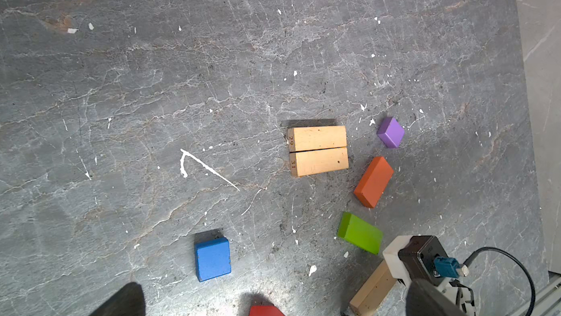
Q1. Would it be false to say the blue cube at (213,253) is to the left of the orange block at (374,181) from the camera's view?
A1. No.

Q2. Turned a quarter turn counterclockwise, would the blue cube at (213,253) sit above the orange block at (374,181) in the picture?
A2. No.

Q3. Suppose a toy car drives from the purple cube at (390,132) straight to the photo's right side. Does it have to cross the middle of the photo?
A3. No.

